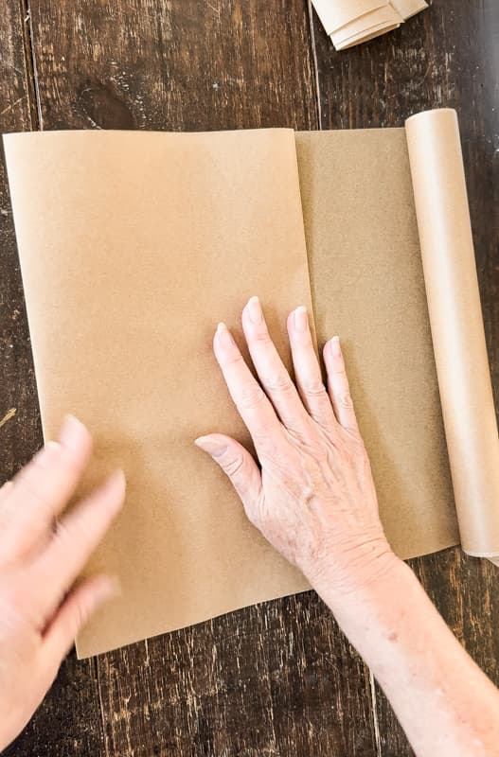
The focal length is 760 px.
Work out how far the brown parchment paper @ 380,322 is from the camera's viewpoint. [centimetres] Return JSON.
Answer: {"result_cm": 49.7}
